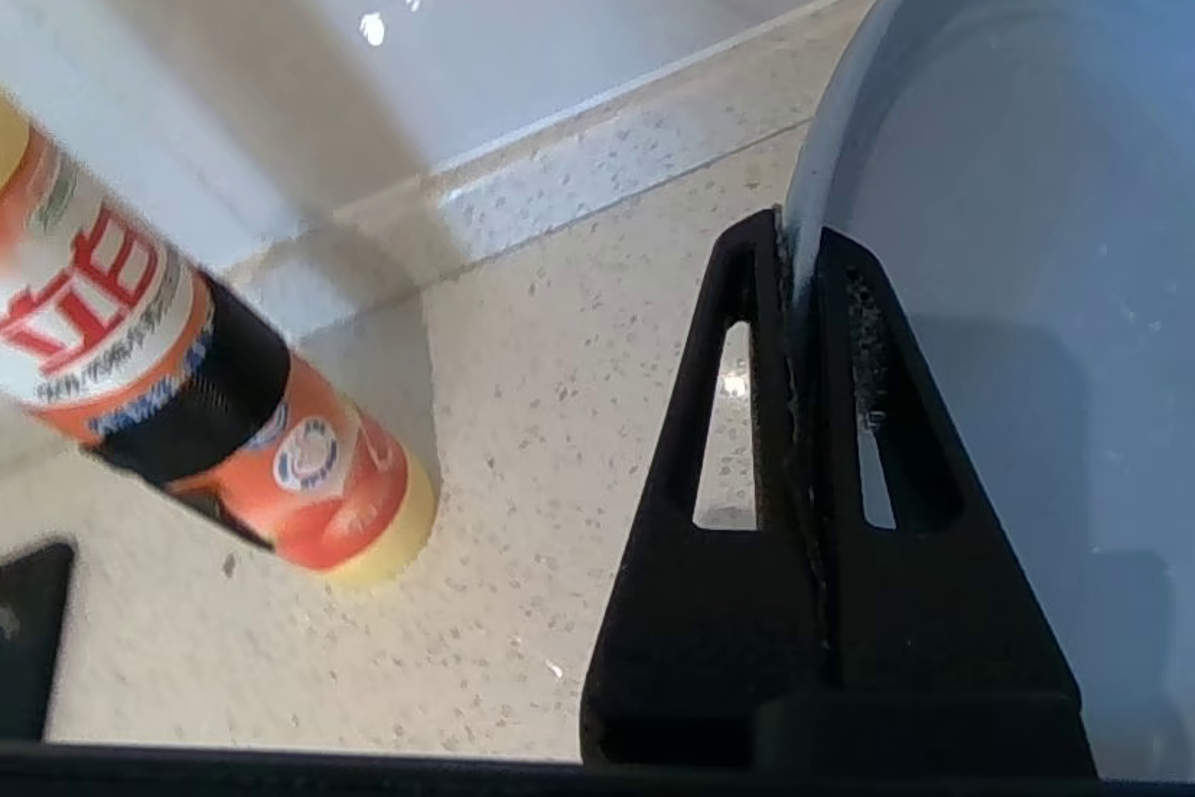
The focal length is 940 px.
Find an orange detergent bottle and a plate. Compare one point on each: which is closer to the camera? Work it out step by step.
Orange detergent bottle: at (101, 337), depth ≈ 22.7 cm
Plate: at (1140, 305), depth ≈ 19.1 cm
Depths: 19.1 < 22.7
Closer to the camera: plate
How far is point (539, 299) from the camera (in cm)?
41.0
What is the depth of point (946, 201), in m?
0.166
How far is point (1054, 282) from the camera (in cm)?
18.0
